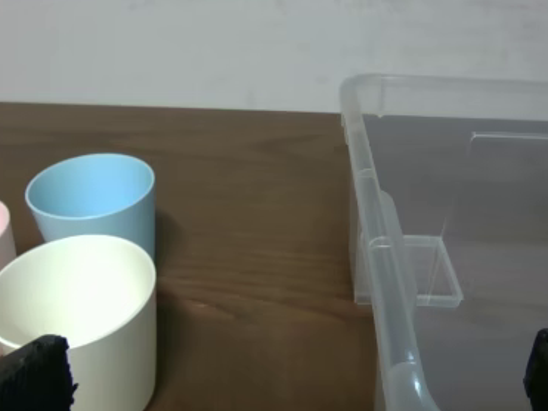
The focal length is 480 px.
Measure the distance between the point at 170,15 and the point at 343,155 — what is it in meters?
0.251

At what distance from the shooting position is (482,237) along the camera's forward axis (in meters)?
0.382

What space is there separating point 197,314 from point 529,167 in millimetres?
260

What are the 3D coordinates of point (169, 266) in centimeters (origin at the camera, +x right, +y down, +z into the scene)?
(-7.9, 4.6, 36.5)

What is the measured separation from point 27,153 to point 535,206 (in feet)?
1.607

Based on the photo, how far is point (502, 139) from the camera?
1.088 ft

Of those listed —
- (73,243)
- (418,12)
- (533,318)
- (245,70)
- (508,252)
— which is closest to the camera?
(73,243)

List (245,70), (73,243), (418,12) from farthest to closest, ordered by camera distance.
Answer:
1. (245,70)
2. (418,12)
3. (73,243)

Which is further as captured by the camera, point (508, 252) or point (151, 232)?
point (508, 252)

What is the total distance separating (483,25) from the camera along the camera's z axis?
51.8cm

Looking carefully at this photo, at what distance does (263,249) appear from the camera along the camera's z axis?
0.383 metres

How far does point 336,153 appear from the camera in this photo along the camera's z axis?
51.7 cm

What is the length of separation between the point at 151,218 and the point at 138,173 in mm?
31

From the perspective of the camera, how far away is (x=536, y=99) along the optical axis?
31.6 cm

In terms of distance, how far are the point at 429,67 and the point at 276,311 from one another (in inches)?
14.47

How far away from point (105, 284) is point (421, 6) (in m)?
0.437

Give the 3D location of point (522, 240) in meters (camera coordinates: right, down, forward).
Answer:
(0.202, 0.028, 0.384)

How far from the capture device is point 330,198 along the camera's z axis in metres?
0.445

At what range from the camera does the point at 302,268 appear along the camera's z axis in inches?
14.36

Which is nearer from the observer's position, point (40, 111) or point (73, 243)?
point (73, 243)

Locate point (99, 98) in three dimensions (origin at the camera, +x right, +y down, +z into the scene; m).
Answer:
(-0.218, -0.134, 0.602)

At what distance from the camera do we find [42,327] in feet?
0.860

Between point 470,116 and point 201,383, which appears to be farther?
point 470,116
